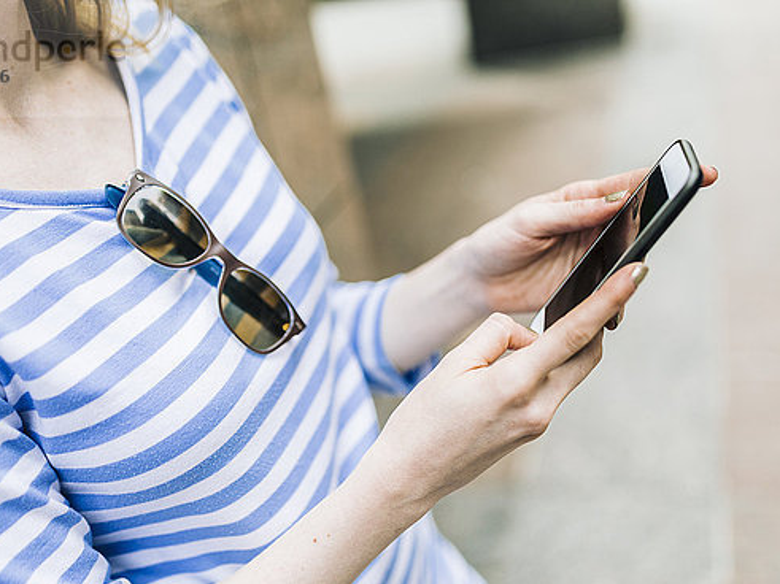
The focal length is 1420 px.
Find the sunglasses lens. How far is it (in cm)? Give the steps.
Pixel: (164, 227)
Endpoints: (129, 200), (202, 254)
Size in the image = √((202 − 129)² + (254 − 200)²) = 91 px
Physical size ≈ 5.1 cm
Depth = focal length × physical size / size in the image = 1420 × 5.1 / 91 = 79.6 cm
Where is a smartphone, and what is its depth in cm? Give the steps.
Pixel: (629, 230)
Endpoints: (537, 332), (695, 153)
Size in the image = √((695 − 537)² + (332 − 153)²) = 239 px
Physical size ≈ 12.5 cm
Depth = focal length × physical size / size in the image = 1420 × 12.5 / 239 = 74.3 cm
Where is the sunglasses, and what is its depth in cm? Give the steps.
Pixel: (196, 248)
Endpoints: (107, 186), (291, 338)
Size in the image = √((291 − 107)² + (338 − 186)²) = 239 px
Physical size ≈ 13.7 cm
Depth = focal length × physical size / size in the image = 1420 × 13.7 / 239 = 81.4 cm
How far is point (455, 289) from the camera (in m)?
0.93
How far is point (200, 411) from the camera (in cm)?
78.2
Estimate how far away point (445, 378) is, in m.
0.75
